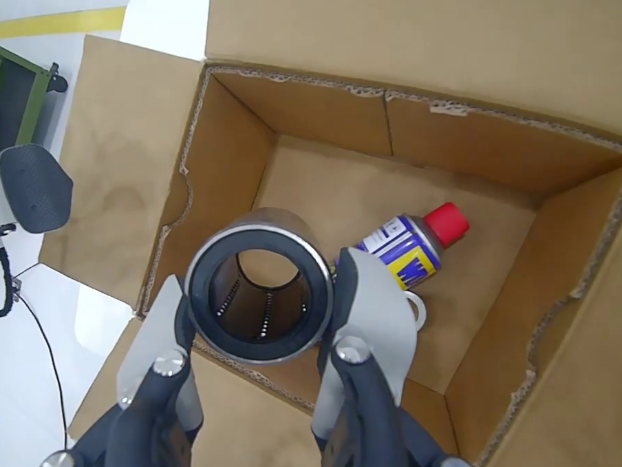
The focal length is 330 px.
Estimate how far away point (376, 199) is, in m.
0.360
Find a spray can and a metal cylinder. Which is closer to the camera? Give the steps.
Spray can: at (412, 243), depth ≈ 28.9 cm
Metal cylinder: at (256, 319), depth ≈ 12.9 cm
Comparison: 12.9 < 28.9
Answer: metal cylinder
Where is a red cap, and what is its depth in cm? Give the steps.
Location: (448, 223)
Edges: (437, 208), (459, 239)
Span in pixels = sqrt((459 - 437)^2 + (239 - 208)^2) = 38 px
Actual span ≈ 3.5 cm
Depth = focal length * actual span / span in pixels = 330 * 3.5 / 38 = 30.4 cm
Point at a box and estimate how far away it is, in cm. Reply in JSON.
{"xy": [516, 76], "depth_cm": 17.4}
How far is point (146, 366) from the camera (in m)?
0.090
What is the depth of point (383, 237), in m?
0.305
